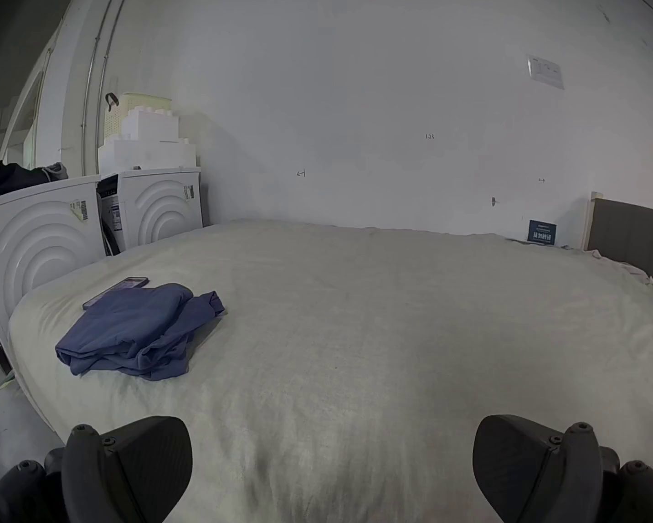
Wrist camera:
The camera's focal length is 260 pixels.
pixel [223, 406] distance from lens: 20.1 cm
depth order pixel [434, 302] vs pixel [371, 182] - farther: pixel [371, 182]
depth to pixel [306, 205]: 134.1 cm
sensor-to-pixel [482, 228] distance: 112.3 cm
